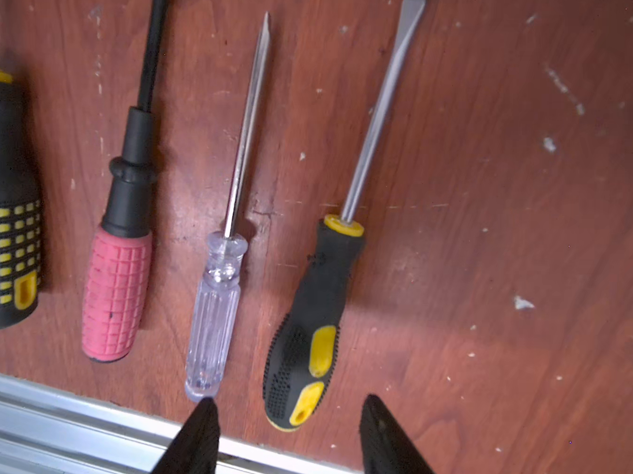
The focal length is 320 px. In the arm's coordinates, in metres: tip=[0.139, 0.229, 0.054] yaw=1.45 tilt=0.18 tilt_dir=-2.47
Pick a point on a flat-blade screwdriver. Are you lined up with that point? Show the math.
Flat-blade screwdriver: pixel (308, 334)
Spot straight below the gripper: (297, 361)
Error right in the picture ≈ 0.004 m
Error up in the picture ≈ 0.010 m
Picture right, in the arm's axes = (cos(yaw), sin(yaw)) = (cos(1.45), sin(1.45)) = (0.121, 0.993)
Picture up, in the arm's axes = (-sin(yaw), cos(yaw)) = (-0.993, 0.121)
Move = error right × picture right + error up × picture up = 0.004 × (0.121, 0.993) + 0.010 × (-0.993, 0.121) = (-0.009, 0.005) m
New position = tip + move = (0.139, 0.229) + (-0.009, 0.005) = (0.130, 0.234) m
Distance to move = √((-0.009)² + 0.005²) = 0.010 m
Lined up (within 0.02 m)? 0.010 < 0.02, so yes
